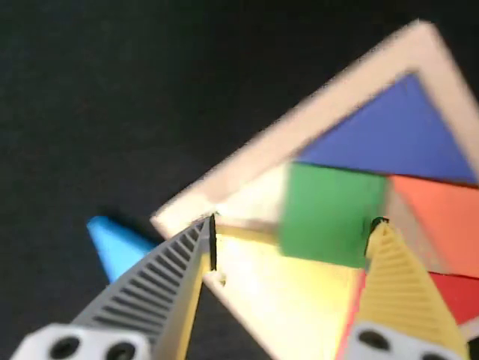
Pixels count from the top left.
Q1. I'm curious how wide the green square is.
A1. 3.4cm

